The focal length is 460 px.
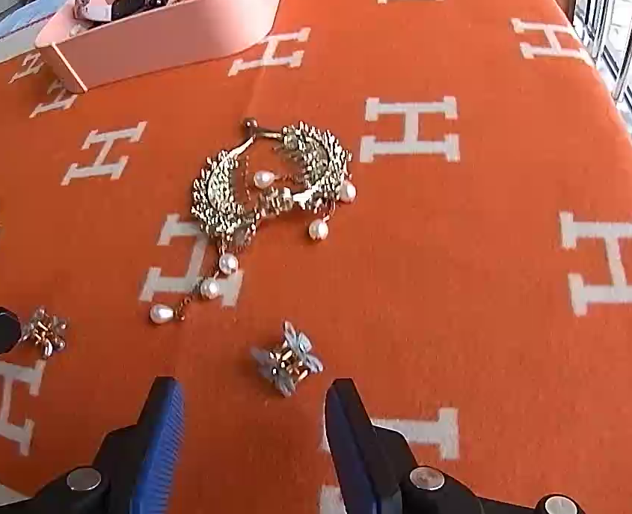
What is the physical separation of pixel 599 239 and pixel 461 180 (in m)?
0.064

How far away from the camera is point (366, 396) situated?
14.8 centimetres

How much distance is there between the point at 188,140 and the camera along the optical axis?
23.3 centimetres

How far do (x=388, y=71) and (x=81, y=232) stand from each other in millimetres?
184

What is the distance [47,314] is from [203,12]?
7.55 inches

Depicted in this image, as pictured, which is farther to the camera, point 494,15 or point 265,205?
point 494,15

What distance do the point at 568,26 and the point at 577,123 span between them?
0.317ft

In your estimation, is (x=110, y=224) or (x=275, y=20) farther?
(x=275, y=20)

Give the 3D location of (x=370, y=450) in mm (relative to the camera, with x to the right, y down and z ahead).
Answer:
(12, 40, 91)

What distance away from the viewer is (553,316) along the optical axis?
149mm

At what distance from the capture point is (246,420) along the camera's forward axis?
15.1cm

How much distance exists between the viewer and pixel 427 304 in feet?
0.529

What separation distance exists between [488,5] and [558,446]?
259 mm

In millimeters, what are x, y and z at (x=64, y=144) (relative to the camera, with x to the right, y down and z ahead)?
(-162, -77, 262)

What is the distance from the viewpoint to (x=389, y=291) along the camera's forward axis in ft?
0.546

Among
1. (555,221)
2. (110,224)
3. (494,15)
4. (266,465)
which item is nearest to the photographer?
(266,465)

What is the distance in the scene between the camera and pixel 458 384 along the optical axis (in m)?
0.144

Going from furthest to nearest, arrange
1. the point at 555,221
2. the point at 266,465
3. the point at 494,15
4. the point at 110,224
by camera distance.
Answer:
the point at 494,15
the point at 110,224
the point at 555,221
the point at 266,465

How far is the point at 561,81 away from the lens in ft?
0.679

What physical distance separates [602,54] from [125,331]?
0.903 m

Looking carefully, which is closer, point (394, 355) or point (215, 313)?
point (394, 355)

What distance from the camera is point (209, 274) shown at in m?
0.184

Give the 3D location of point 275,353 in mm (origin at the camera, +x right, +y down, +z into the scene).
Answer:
(-13, 33, 153)
